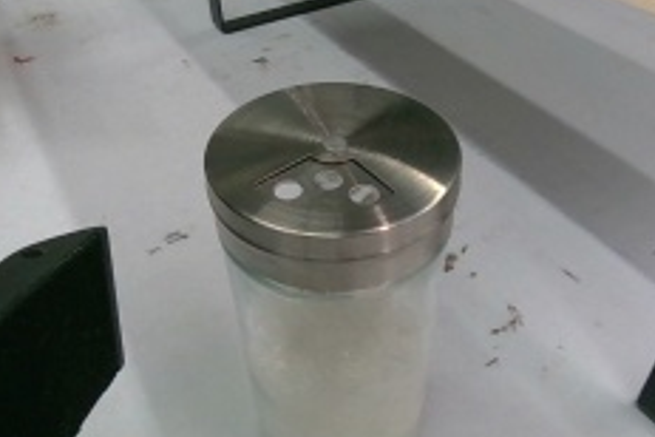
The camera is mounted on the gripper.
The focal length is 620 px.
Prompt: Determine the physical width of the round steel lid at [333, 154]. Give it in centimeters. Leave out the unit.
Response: 4.4

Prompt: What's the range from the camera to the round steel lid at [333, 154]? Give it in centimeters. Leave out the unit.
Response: 11.7

